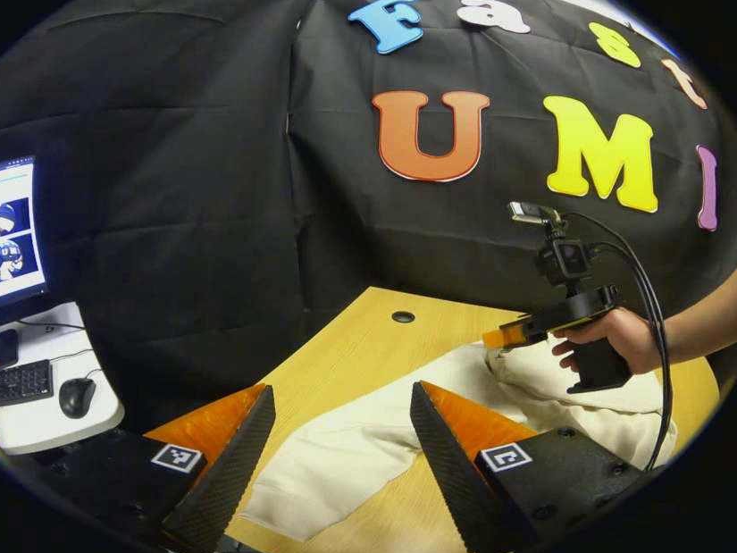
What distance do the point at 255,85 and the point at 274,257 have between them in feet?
1.896

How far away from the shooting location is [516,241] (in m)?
0.650

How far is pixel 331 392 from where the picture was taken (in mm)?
375

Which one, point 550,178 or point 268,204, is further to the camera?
point 268,204

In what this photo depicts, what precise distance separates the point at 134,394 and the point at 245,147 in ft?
2.828

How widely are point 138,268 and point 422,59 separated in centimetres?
98.2

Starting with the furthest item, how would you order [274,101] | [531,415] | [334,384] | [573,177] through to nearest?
[274,101] → [573,177] → [334,384] → [531,415]

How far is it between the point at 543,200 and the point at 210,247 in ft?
2.783

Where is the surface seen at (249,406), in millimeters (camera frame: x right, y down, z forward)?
(-54, 70, 113)

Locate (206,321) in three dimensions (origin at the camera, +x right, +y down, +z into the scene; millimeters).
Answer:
(-438, 142, 681)

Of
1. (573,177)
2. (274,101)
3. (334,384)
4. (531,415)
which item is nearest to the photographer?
(531,415)

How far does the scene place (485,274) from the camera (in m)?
0.710

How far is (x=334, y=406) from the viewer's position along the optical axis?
0.349 m

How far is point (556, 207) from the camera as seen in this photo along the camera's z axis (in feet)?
1.901

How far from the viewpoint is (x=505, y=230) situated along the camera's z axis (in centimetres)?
65.3

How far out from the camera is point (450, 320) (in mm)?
605

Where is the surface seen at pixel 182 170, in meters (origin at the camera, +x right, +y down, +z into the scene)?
(-0.443, -0.290, 0.536)

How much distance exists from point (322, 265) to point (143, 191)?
1.870 ft

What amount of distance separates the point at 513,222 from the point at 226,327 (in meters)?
0.828

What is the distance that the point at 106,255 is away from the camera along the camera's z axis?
456 mm

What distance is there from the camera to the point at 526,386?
0.333 metres

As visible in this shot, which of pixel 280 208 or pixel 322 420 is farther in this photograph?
pixel 280 208
